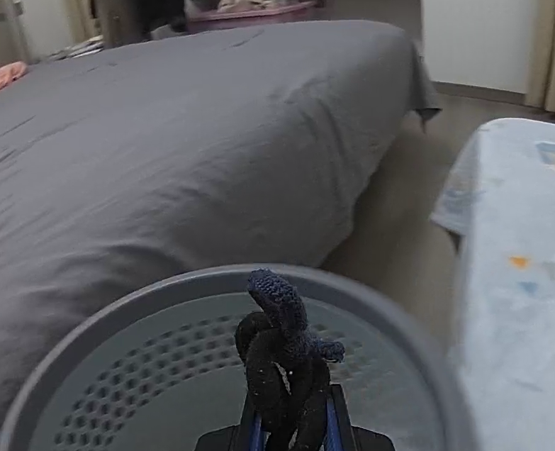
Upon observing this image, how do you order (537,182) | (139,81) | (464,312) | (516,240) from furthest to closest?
(139,81) > (537,182) > (516,240) > (464,312)

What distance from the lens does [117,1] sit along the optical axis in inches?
68.43

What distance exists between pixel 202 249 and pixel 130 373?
0.572 feet

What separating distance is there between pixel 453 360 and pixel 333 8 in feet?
8.880

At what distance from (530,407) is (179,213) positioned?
35.1 cm

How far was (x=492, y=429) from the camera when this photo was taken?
188 mm

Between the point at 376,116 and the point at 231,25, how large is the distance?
1.605 metres

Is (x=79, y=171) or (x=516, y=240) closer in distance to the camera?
(x=516, y=240)

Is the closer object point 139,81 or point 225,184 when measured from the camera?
point 225,184

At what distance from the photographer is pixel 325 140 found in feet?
2.264

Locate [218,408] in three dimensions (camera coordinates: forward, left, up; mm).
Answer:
(349, 52, -155)

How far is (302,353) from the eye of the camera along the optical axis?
0.352ft

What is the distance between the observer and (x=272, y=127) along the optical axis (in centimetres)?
57.7

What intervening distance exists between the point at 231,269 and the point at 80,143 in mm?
394

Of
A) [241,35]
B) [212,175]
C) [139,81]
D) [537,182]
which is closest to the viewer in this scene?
[537,182]

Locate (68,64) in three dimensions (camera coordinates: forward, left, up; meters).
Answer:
(1.579, 0.862, 0.696)

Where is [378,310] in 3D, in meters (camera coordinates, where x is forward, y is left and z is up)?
(0.245, -0.059, -0.049)

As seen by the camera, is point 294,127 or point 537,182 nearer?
point 537,182

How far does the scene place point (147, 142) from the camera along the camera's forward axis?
0.521 m

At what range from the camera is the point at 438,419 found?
0.187 meters

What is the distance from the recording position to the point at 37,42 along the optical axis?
7.456 feet

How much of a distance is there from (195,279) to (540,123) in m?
0.516

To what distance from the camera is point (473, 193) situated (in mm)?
402
